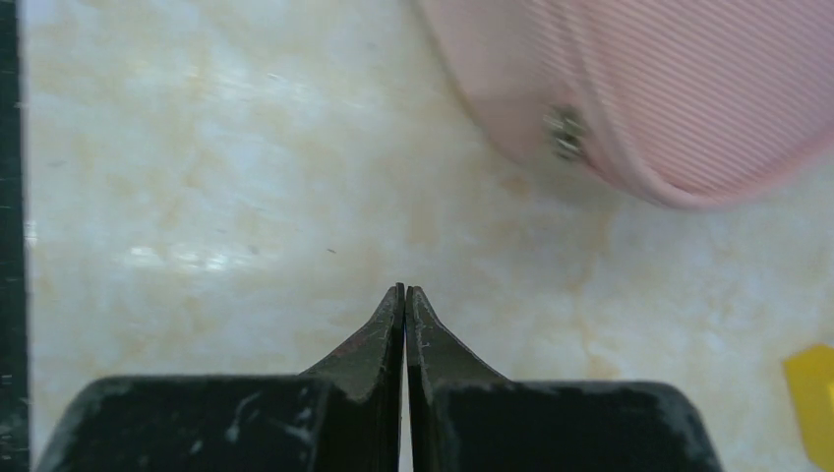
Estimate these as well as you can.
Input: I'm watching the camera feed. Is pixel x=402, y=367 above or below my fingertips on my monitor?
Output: below
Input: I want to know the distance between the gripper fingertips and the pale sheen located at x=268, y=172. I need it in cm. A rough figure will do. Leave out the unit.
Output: 9
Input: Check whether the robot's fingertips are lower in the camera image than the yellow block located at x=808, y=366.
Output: no
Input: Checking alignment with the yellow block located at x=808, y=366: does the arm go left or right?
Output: right
